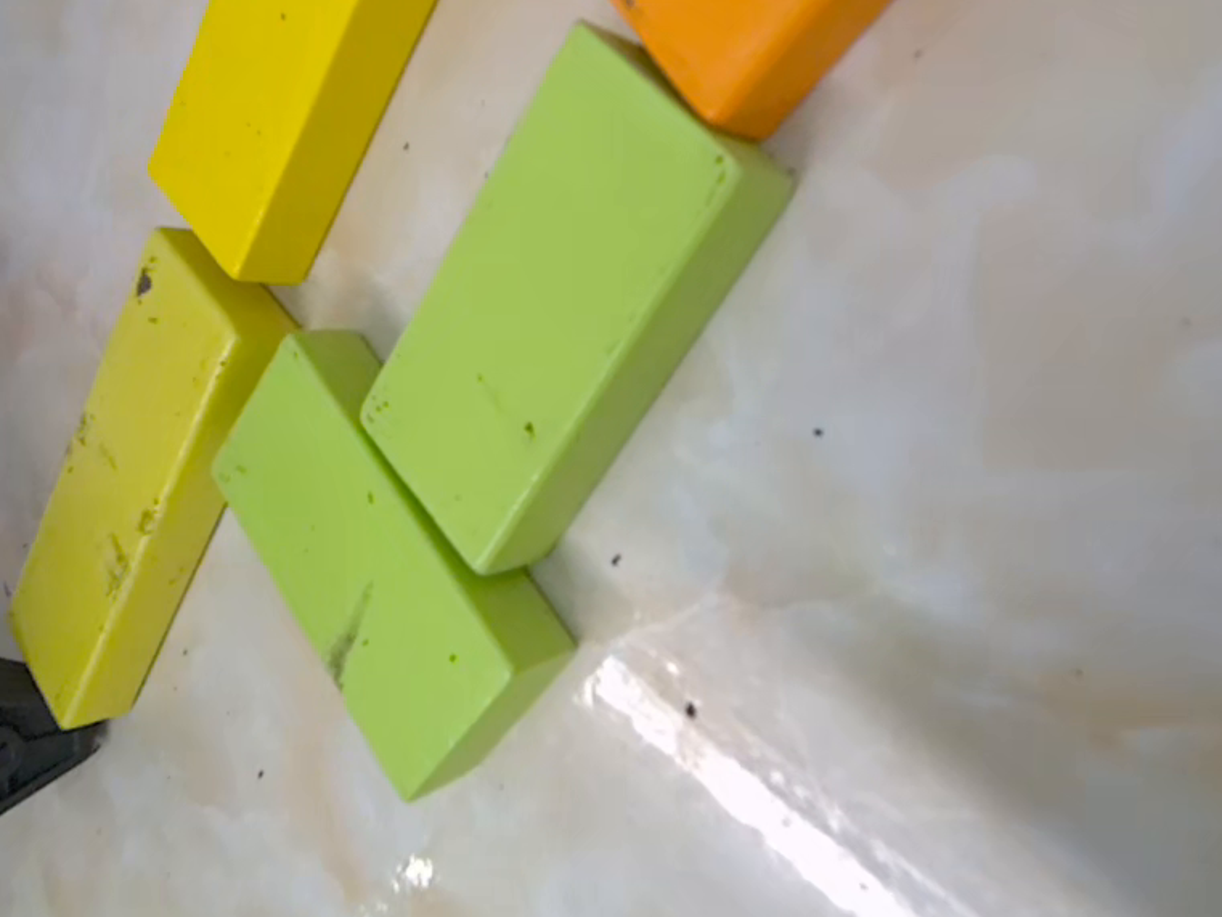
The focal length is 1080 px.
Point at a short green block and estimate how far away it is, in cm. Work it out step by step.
Position in the image: (620, 219)
Edge pixels: (426, 510), (685, 108)
Apparent size = sqrt((685 - 426)^2 + (510 - 108)^2) = 478 px
Real size: about 5.9 cm
Distance = focal length * real size / apparent size = 1080 * 5.9 / 478 = 13.3 cm
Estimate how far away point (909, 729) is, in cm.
12.4
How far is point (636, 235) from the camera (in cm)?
12.5
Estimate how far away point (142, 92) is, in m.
0.206
